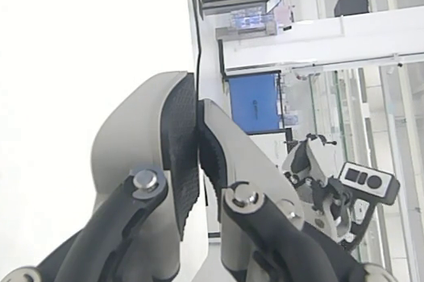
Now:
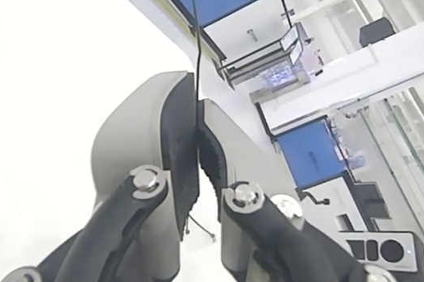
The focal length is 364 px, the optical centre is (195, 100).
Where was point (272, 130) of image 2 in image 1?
[227, 70]
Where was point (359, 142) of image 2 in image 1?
[298, 102]
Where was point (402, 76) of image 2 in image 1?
[358, 55]
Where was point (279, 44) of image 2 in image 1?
out of view
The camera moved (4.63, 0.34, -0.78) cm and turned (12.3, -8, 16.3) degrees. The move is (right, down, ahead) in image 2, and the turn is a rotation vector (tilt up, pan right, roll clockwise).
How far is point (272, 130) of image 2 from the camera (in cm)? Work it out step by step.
In image 1: (227, 70)
Lens distortion: small
Without the rotation = (227, 70) rotated by (-12.3, 8, -16.3) degrees = (280, 132)
Disparity in x = 280 − 272 = 8 px, too small to triangulate
Depth ≈ 364.1 cm
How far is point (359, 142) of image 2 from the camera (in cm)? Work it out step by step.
In image 1: (298, 102)
Lens distortion: small
Without the rotation = (298, 102) rotated by (-12.3, 8, -16.3) degrees = (365, 144)
Disparity in x = 365 − 359 = 6 px, too small to triangulate
Depth ≈ 492.4 cm
